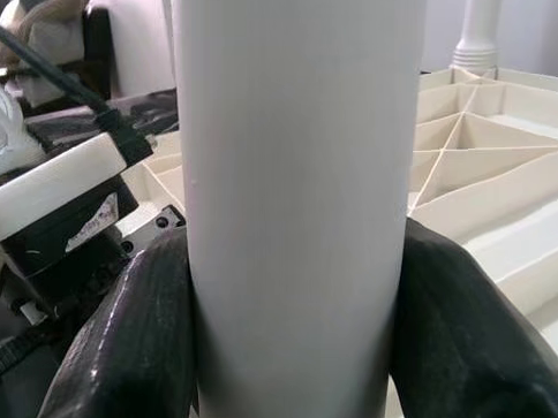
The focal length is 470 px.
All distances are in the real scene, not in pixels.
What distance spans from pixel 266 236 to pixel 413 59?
0.03 metres

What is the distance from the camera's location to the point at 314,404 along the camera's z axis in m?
0.07

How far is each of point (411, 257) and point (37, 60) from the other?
167mm

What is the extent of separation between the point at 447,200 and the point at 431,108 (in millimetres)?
228

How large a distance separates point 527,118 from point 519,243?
28.8 cm

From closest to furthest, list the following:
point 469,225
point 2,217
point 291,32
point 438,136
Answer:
point 291,32 → point 2,217 → point 469,225 → point 438,136

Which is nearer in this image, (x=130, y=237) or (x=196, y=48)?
(x=196, y=48)

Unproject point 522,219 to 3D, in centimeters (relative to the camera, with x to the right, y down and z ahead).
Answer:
(15.7, 0.6, 31.2)

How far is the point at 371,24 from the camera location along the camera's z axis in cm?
5.8

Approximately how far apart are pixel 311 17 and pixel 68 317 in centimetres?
18.7

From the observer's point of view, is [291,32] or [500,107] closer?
[291,32]

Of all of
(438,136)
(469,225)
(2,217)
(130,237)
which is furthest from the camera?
(438,136)

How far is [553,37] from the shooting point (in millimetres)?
579

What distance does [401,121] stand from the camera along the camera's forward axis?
0.06 metres

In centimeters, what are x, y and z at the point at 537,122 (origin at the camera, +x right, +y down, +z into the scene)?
(27.3, -9.2, 50.8)

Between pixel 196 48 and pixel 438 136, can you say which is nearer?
pixel 196 48

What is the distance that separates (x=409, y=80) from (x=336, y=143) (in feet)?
0.05

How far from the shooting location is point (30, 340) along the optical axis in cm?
20.6

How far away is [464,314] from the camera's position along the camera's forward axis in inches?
2.47

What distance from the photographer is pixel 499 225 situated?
305mm

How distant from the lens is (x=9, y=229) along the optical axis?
0.468ft

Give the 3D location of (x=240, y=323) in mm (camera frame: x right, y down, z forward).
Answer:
(-6, 16, 67)

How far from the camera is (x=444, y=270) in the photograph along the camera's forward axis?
2.71 inches
